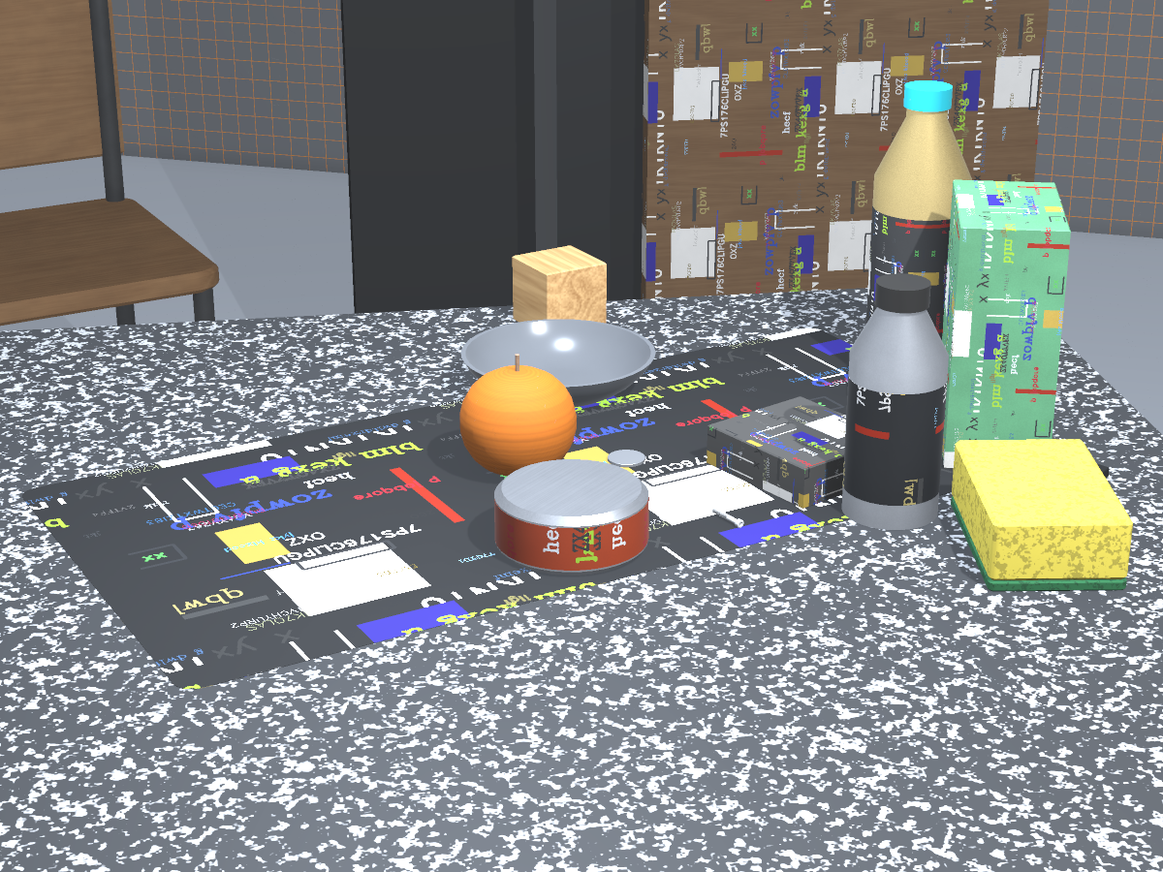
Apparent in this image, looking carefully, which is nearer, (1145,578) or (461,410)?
(1145,578)

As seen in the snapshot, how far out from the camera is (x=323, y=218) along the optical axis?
4.713 m

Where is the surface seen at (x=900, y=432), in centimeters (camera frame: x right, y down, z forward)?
(17.6, -0.2, 117.8)

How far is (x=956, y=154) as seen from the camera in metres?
1.350

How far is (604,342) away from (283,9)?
3.696 meters

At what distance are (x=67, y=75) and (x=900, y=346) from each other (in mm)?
2223

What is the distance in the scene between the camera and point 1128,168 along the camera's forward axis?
453.8cm

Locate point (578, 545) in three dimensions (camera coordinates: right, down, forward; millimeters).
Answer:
(-2, 59, 1137)

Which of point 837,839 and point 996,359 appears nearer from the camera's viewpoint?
point 837,839

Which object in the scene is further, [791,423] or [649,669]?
[791,423]

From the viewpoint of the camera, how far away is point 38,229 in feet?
10.137

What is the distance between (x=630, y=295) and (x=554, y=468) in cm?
194.8

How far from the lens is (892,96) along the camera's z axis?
296.7 centimetres

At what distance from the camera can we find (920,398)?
1.171m

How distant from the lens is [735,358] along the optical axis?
57.26 inches

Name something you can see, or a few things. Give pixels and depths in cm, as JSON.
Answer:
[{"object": "cube", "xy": [559, 286], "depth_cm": 147.8}, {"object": "bottle", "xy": [895, 411], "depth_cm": 117.3}]

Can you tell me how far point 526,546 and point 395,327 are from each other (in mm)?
404

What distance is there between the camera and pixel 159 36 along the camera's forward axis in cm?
505.2
